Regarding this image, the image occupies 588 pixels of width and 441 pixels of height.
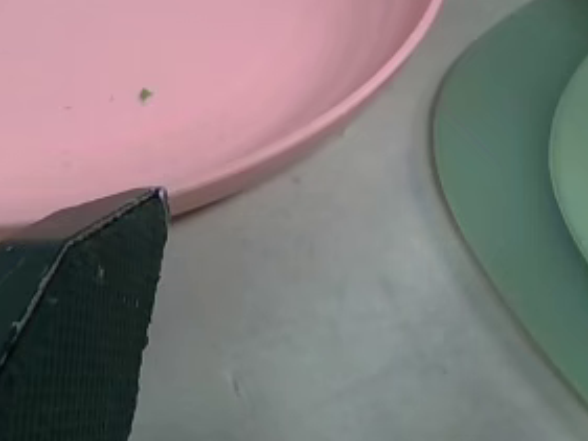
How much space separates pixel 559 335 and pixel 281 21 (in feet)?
0.36

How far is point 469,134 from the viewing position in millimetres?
189

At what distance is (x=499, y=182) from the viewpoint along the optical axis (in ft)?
0.59

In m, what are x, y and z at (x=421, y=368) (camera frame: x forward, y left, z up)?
(0.160, -0.025, -0.028)

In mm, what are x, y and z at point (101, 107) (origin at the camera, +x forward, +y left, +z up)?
(201, 46, 27)

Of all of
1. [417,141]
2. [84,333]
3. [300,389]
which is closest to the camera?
[84,333]

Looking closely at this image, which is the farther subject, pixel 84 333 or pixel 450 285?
pixel 450 285

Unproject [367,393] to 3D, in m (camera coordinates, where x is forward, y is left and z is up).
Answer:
(0.158, -0.014, -0.032)

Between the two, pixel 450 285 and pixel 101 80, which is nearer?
pixel 450 285

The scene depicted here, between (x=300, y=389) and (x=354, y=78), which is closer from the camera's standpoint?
(x=300, y=389)

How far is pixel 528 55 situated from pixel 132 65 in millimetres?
100

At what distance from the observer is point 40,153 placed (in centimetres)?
19.2

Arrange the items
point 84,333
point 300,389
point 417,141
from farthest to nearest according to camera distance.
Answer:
point 417,141
point 300,389
point 84,333

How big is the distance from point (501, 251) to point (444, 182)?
0.069ft

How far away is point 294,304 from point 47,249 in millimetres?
95

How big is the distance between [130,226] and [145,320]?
0.01m

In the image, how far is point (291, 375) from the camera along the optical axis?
16.0cm

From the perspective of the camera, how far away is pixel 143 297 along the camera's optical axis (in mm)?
97

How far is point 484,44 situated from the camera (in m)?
0.21

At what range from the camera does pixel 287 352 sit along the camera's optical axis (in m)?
0.16

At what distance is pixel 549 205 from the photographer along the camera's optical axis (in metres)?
0.17

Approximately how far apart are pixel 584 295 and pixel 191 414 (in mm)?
79

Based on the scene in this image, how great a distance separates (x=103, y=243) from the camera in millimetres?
85
